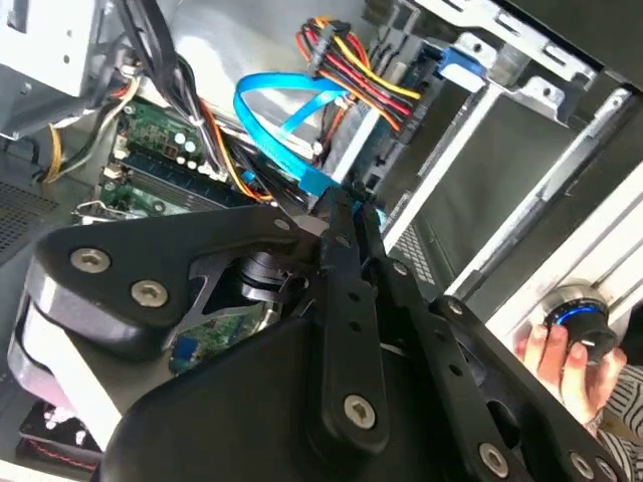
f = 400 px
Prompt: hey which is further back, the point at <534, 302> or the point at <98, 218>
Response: The point at <534, 302>

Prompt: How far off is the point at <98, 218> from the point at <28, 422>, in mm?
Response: 161 millimetres

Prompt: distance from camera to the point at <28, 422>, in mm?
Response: 293 millimetres

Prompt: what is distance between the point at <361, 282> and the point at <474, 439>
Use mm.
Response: 42 millimetres

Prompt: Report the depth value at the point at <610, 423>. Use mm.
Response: 650 millimetres

